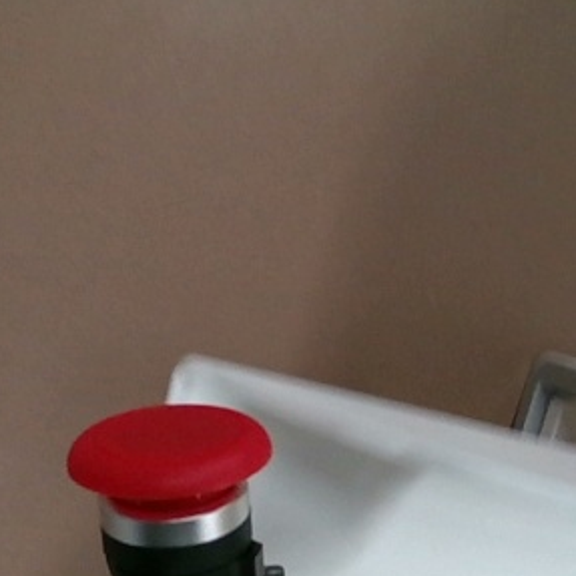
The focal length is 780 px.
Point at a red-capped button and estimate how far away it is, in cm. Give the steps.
Position in the image: (169, 458)
Opposite edges: (69, 460), (267, 460)
Apparent size = 267 - 69 = 198 px
Physical size ~ 3.6 cm
Depth = focal length * physical size / apparent size = 780 * 3.6 / 198 = 14.2 cm
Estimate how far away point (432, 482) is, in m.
0.276
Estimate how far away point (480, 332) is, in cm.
35.1
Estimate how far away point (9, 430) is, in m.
0.354
